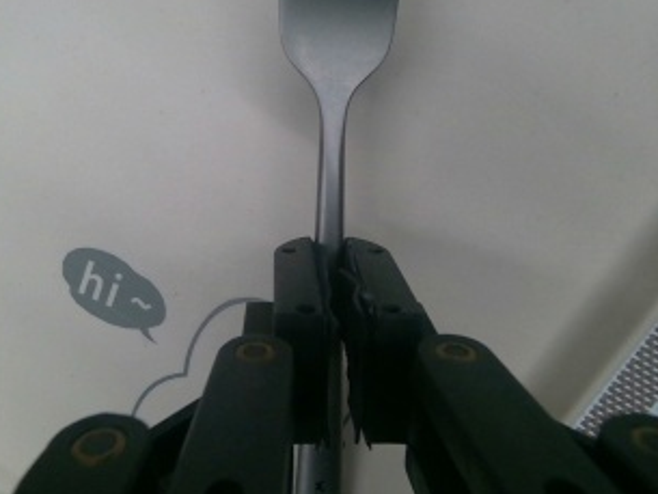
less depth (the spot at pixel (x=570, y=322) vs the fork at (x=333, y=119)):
the fork at (x=333, y=119)
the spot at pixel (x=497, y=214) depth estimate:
0.120 metres
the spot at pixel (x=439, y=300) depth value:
0.124 metres
